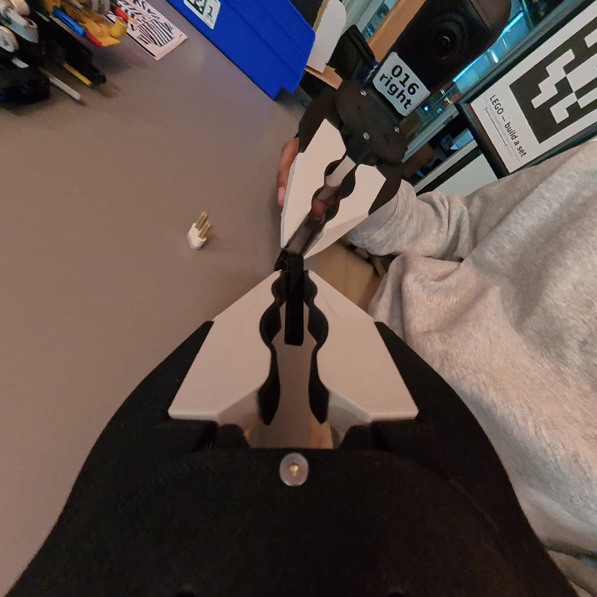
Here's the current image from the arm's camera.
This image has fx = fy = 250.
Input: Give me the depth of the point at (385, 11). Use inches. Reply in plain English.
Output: Roughly 174 inches.
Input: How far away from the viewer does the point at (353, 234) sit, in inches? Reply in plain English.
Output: Roughly 14 inches from the viewpoint.
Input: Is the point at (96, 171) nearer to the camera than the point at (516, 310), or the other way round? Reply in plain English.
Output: Looks like the point at (96, 171).
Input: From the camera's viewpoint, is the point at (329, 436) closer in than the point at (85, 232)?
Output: No
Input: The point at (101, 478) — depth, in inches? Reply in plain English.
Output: 2 inches or so.
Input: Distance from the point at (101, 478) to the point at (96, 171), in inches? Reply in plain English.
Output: About 7 inches.
